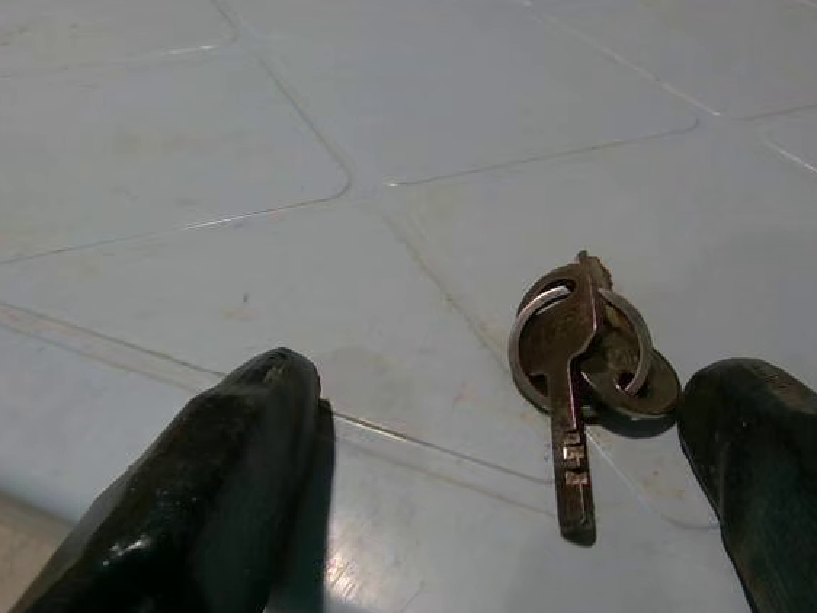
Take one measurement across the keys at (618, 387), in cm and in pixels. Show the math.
Physical size: about 2.7 cm
Endpoints: (542, 412), (674, 370)
Size in pixels = sqrt((674 - 542)^2 + (412 - 370)^2) = 139 px
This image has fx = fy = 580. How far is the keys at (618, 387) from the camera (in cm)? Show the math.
Depth = focal length * physical size / size in pixels = 580 * 2.7 / 139 = 11.3 cm
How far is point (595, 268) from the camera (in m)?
0.12
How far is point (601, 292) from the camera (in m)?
0.11
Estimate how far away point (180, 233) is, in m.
0.14
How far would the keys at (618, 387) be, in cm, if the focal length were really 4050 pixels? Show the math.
Depth = focal length * physical size / size in pixels = 4050 * 2.7 / 139 = 78.7 cm
